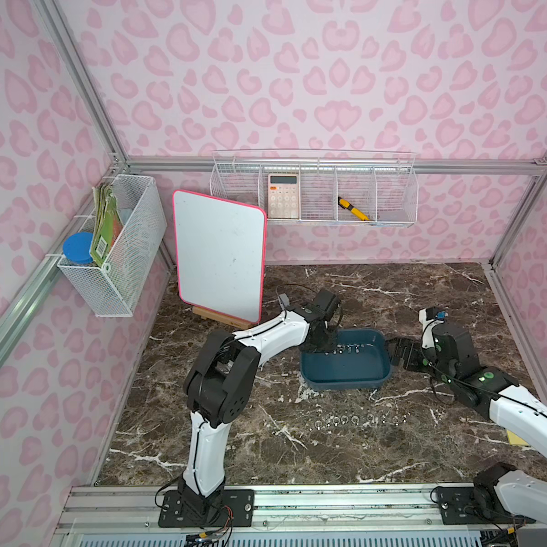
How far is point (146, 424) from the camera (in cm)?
87.7
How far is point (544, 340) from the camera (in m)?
1.032
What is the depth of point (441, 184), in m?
1.040
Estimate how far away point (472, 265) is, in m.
1.227
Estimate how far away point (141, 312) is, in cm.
110.1
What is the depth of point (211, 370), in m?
0.561
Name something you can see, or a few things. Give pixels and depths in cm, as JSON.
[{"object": "white pink calculator", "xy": [284, 188], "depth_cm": 96.4}, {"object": "pink framed whiteboard", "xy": [224, 250], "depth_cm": 139.9}]
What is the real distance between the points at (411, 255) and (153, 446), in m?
1.006
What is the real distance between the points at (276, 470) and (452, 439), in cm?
43.8
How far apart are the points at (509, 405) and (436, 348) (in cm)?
15.2
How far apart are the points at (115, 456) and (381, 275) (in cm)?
92.9
